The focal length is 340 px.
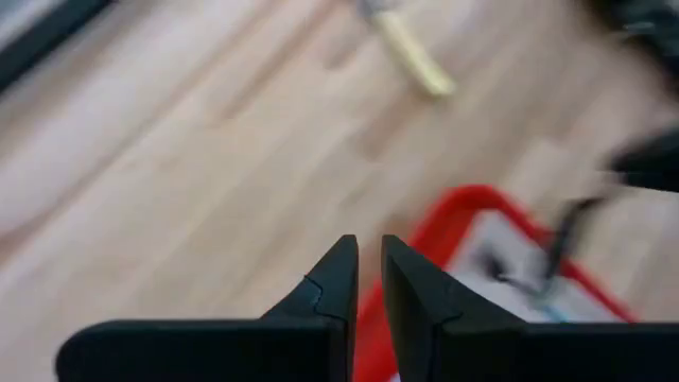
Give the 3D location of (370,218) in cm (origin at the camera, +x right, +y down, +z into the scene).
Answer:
(3.0, 2.4, 35.0)

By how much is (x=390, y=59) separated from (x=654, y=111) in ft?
1.256

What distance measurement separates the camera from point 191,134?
12.34 inches

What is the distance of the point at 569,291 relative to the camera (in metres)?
0.387

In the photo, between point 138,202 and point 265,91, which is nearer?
point 138,202

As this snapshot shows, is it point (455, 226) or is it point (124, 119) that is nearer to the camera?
point (124, 119)

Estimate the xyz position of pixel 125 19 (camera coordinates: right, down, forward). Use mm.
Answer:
(-195, -158, 307)

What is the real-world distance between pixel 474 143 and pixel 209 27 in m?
0.301

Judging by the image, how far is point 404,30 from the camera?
37.6 centimetres

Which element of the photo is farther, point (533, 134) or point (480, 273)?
point (533, 134)

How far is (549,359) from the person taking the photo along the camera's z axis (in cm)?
3.6

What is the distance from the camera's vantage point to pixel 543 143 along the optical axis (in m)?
0.411

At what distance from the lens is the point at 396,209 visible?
358mm

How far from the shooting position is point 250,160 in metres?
0.325

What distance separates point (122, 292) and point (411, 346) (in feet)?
0.978

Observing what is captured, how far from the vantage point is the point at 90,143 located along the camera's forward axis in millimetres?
293

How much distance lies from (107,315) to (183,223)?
0.316 feet

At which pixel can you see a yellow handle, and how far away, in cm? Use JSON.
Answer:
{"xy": [417, 58], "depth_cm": 37.1}
